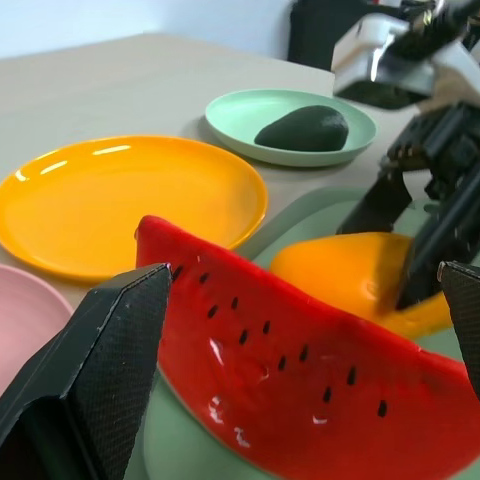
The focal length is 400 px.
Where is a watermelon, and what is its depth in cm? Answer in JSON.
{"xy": [303, 385], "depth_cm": 13.0}
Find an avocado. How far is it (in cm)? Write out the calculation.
Location: (312, 129)
Edge pixels: (263, 129), (347, 129)
Apparent span = 347 − 263 = 84 px
Actual span ≈ 8.4 cm
Distance from the camera = focal length × actual span / apparent span = 400 × 8.4 / 84 = 40.0 cm
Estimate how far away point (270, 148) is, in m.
0.361
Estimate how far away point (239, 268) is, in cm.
13.3
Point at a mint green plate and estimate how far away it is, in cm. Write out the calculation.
Location: (236, 115)
Edge pixels: (206, 117), (373, 139)
Apparent span = √((373 − 206)² + (139 − 117)²) = 168 px
Actual span ≈ 17.7 cm
Distance from the camera = focal length × actual span / apparent span = 400 × 17.7 / 168 = 42.1 cm
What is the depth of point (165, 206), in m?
0.306
